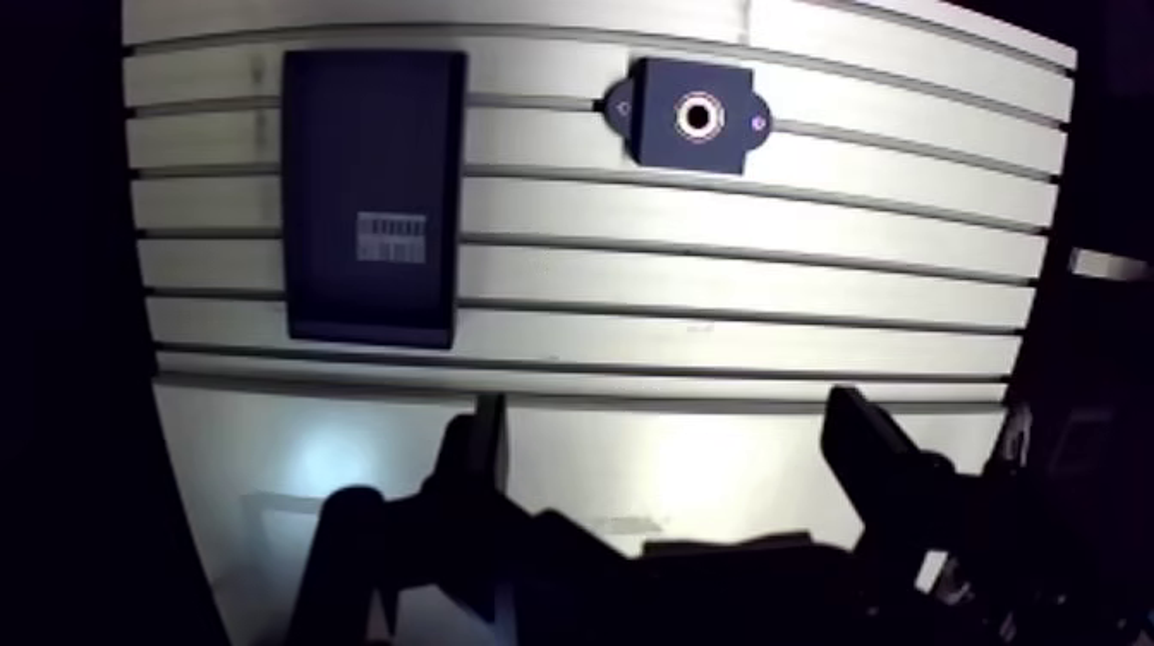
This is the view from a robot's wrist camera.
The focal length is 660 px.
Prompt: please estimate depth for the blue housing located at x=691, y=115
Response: 42.7 centimeters.

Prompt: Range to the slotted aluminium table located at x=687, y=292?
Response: The depth is 49.2 centimeters.

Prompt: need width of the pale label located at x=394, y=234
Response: Maybe 3.5 centimeters.

